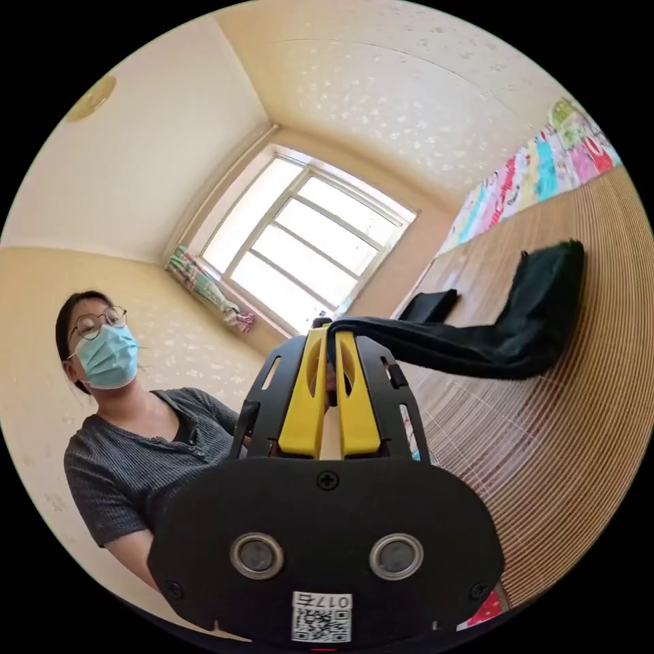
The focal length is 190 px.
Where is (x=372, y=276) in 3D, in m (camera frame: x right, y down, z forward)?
(0.436, -0.547, 1.730)

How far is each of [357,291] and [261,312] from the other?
1.079 m

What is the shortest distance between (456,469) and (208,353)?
5.562ft

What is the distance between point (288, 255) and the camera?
2.014 meters

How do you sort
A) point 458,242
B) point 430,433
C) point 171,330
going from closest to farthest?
point 430,433
point 458,242
point 171,330

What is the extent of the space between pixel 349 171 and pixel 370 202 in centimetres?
43.1

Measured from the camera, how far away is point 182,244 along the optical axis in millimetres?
1860

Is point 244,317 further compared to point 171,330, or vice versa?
point 244,317

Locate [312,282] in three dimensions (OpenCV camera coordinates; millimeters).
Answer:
(-157, -548, 1980)

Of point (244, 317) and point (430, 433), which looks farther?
point (244, 317)

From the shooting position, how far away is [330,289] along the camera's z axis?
6.405ft

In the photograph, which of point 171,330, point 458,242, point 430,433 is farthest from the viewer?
point 171,330

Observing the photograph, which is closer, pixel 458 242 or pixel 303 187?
pixel 458 242

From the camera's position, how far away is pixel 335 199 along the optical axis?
1903mm

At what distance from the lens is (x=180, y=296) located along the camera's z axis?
1.778 metres

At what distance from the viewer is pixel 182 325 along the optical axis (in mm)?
1437

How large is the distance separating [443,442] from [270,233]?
241.7 centimetres

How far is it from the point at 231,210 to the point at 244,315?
151.1 centimetres

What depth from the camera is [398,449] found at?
5.6cm

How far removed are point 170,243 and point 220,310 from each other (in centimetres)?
129.3

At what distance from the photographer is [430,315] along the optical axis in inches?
26.11

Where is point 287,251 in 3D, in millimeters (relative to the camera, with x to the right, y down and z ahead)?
(-444, -928, 2014)

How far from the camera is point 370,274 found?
1767mm
